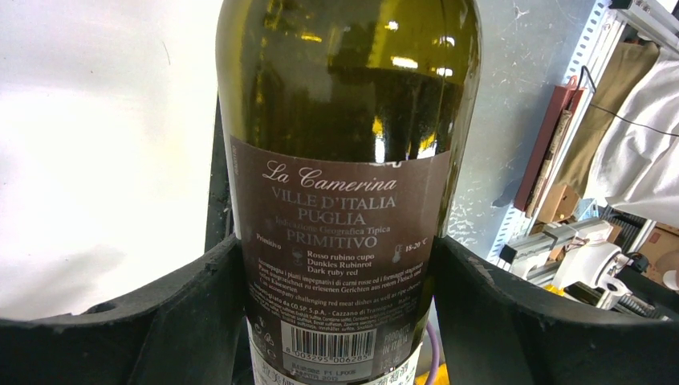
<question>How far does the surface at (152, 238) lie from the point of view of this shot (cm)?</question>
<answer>28.3 cm</answer>
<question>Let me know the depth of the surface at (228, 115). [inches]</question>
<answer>3.6 in</answer>
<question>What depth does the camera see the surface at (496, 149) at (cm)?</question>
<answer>49.1 cm</answer>
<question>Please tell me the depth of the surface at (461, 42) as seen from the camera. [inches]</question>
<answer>3.3 in</answer>
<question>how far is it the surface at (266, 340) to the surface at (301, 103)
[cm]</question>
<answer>7.7 cm</answer>
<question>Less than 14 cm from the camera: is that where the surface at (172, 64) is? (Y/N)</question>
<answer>N</answer>
